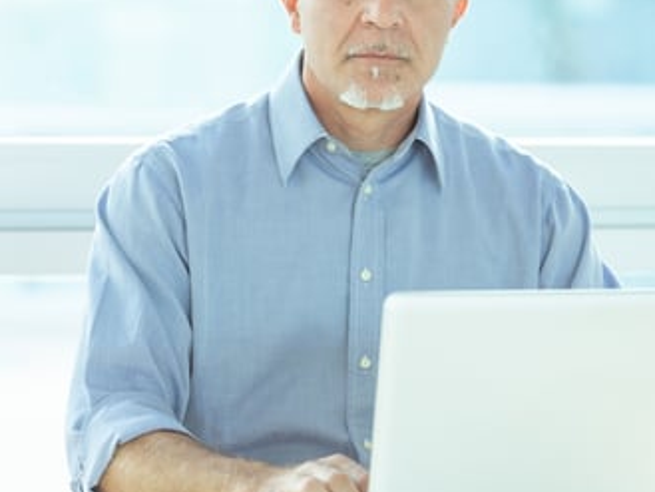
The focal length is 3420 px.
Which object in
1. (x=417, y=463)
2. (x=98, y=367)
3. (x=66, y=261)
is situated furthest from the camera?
(x=66, y=261)

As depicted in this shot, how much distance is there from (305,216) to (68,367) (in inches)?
41.4

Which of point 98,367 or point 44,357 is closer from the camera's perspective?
point 98,367

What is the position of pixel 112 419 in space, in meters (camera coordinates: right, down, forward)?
(-0.26, 0.21, 4.13)

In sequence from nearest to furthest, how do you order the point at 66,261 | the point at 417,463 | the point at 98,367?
1. the point at 417,463
2. the point at 98,367
3. the point at 66,261

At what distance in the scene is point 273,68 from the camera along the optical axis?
18.3 ft

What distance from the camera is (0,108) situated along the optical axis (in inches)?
210

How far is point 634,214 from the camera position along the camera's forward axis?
5.65 m

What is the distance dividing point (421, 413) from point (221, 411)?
3.99 feet

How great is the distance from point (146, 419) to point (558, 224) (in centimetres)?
99

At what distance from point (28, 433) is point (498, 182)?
104 centimetres

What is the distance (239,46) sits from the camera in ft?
18.2

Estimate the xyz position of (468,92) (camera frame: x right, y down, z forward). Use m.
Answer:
(0.23, -0.25, 5.66)

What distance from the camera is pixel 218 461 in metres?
3.88

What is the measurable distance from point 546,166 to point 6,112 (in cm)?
86

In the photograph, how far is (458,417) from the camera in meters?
3.35

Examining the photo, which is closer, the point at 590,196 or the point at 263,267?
the point at 263,267

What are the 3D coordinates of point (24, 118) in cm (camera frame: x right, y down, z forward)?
(-47, -20, 534)

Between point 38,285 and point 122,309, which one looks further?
point 38,285

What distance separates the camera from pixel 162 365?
4359 millimetres

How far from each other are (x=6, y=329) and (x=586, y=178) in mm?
989

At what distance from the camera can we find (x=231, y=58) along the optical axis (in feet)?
18.2

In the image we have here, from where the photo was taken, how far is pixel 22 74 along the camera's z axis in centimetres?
536
